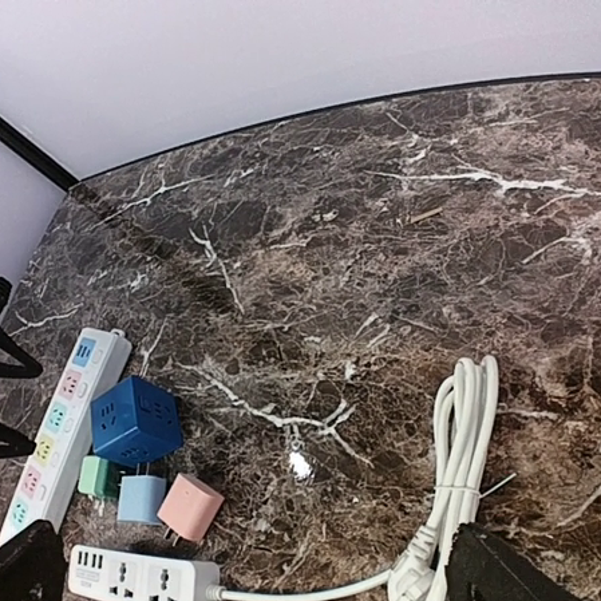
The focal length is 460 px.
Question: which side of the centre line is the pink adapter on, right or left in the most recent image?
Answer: Left.

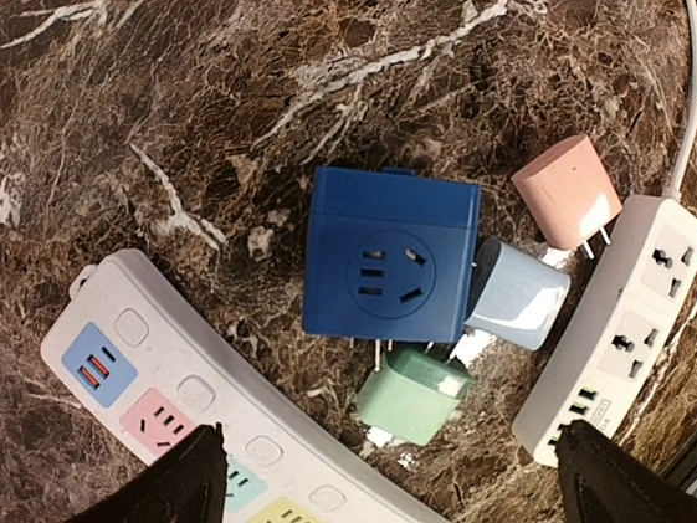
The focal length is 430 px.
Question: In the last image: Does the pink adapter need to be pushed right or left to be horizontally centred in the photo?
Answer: Left.

